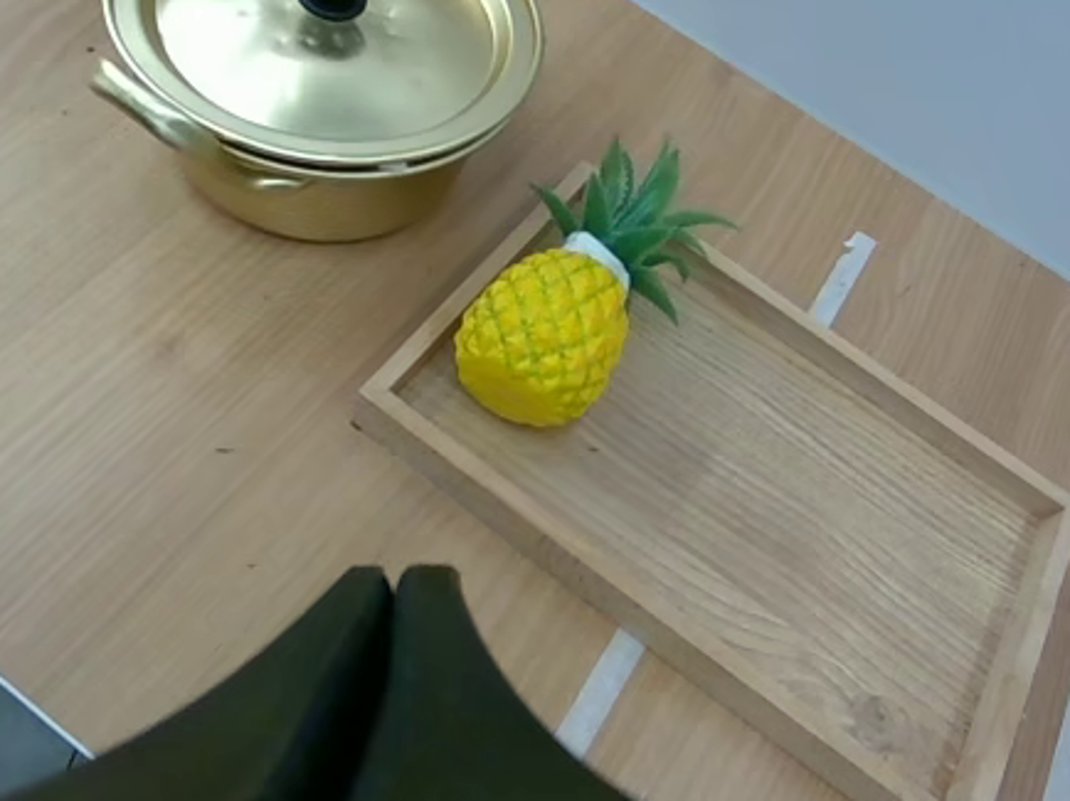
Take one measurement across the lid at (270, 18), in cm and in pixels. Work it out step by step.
Actual size ≈ 16.8 cm
Opposite edges: (107, 18), (538, 18)
Apparent size = 538 - 107 = 431 px
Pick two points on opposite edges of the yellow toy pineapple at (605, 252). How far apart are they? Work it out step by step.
Actual size ≈ 12.9 cm
Opposite edges: (508, 421), (669, 143)
Apparent size = √((669 - 508)² + (421 - 143)²) = 321 px
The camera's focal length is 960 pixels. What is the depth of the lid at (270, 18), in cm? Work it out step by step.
Distance from the camera = focal length × actual size / apparent size = 960 × 16.8 / 431 = 37.4 cm
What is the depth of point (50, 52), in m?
0.429
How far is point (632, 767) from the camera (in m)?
0.326
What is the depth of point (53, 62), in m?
0.426
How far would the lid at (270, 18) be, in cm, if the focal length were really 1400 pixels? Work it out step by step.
Distance from the camera = focal length × actual size / apparent size = 1400 × 16.8 / 431 = 54.6 cm
